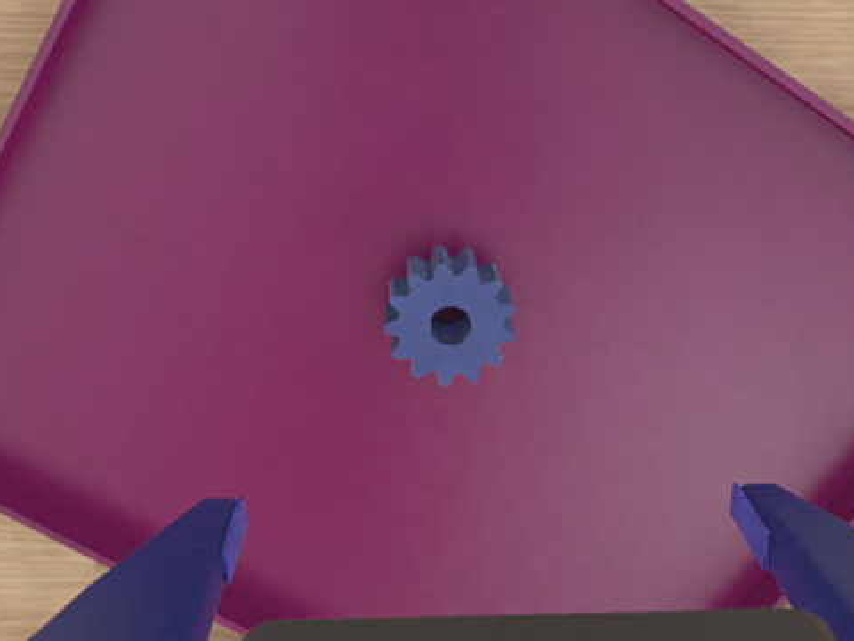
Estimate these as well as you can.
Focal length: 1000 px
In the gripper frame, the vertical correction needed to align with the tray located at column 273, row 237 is 2 cm up.
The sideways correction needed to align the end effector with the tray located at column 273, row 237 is 5 cm to the left.
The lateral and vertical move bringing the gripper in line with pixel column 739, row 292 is 8 cm to the right and 0 cm up.
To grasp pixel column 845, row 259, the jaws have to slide right.
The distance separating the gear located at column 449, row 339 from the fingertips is 10 cm.
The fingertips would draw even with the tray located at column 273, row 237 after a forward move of 11 cm.
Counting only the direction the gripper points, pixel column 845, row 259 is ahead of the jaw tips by 12 cm.
